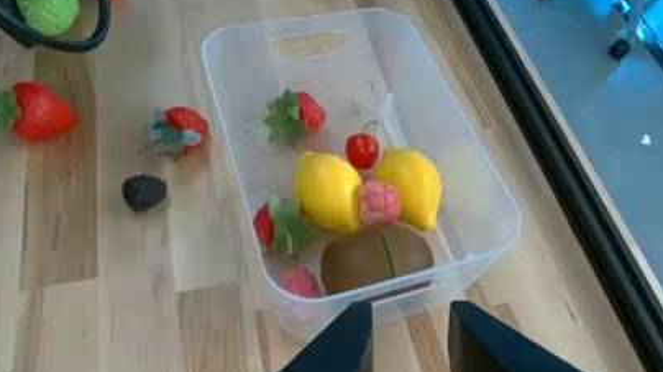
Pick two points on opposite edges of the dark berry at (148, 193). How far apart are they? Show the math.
Real size: about 2.6 cm
Endpoints: (122, 193), (166, 193)
Size in the image = 166 - 122 = 44 px
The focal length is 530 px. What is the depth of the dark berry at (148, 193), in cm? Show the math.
Depth = focal length * real size / size in the image = 530 * 2.6 / 44 = 31.3 cm
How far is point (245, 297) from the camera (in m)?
0.324
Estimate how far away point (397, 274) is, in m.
0.299
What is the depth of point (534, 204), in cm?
38.9
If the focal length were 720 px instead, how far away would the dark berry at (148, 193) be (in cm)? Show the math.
Depth = focal length * real size / size in the image = 720 * 2.6 / 44 = 42.5 cm
